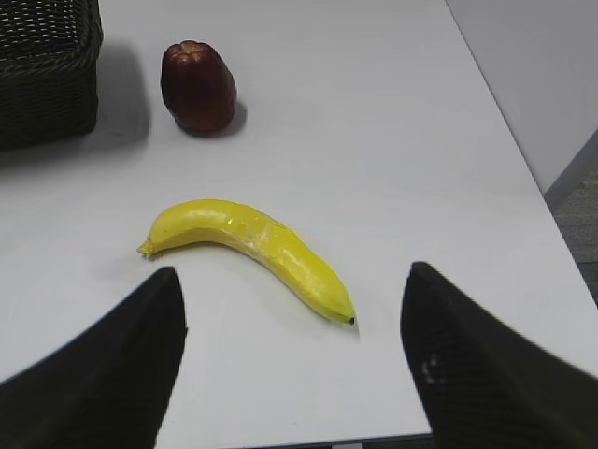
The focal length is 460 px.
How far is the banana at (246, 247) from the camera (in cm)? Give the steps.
Physical size ≈ 15.1 cm
Endpoints: (157, 217), (340, 280)
Size in pixels = √((340 - 157)² + (280 - 217)²) = 194 px
Distance = focal length × physical size / size in pixels = 460 × 15.1 / 194 = 35.8 cm
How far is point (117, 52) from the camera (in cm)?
52.7
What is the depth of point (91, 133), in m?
0.451
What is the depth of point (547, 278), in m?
0.369
